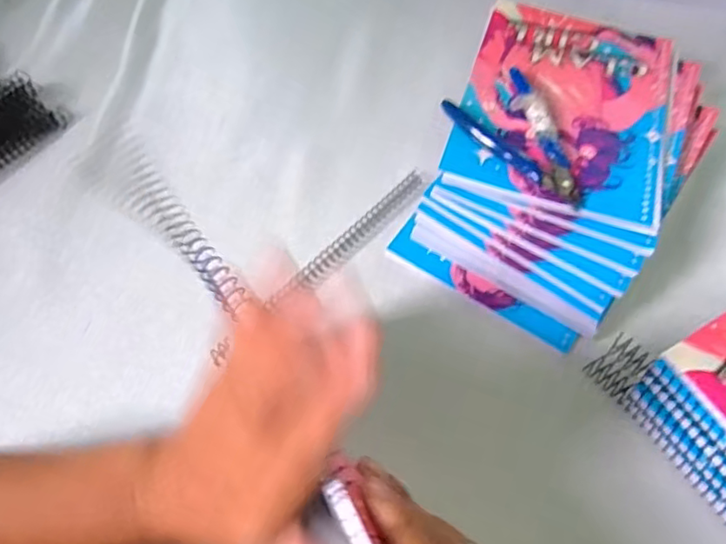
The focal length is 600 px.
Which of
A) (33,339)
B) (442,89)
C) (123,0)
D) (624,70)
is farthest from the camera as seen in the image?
(123,0)

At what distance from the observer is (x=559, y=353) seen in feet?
1.34

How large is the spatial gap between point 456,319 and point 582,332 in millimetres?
84

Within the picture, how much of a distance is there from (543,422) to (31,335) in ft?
1.13

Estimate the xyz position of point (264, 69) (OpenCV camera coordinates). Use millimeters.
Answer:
(-86, -178, 535)

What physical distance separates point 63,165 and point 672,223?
48.5 cm

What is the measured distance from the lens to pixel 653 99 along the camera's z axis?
0.46 m

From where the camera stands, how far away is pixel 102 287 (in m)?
0.43

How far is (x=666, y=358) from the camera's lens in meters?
0.36

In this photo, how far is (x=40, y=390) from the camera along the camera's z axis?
15.44 inches

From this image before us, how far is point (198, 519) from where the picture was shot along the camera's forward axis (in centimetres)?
24.2

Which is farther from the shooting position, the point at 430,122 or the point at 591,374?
the point at 430,122

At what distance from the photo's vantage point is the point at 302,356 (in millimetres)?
206

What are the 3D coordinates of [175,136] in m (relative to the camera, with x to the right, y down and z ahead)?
(-0.151, -0.109, 0.491)

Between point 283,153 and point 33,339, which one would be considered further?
point 283,153

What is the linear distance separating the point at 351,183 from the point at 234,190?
91 mm

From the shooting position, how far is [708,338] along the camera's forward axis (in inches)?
14.19

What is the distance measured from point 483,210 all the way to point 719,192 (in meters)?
0.22

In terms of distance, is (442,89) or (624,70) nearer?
(624,70)

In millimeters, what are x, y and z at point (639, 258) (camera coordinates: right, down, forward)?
(182, -9, 395)

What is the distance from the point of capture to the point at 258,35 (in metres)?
0.56

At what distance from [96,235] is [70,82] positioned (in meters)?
0.16

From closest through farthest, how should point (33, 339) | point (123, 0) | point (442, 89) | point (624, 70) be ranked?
point (33, 339) < point (624, 70) < point (442, 89) < point (123, 0)
